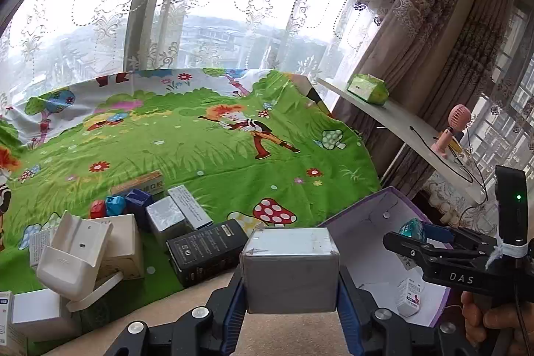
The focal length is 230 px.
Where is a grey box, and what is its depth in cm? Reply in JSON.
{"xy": [293, 272], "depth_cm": 10.0}
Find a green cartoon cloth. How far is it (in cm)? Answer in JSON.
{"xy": [206, 147], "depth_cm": 39.6}
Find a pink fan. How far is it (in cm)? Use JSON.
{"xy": [455, 126], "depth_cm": 53.7}
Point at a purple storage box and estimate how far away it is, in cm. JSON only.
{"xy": [372, 231], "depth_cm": 53.7}
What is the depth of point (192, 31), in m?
0.484
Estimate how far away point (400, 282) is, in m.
0.440
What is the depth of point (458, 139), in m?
0.823
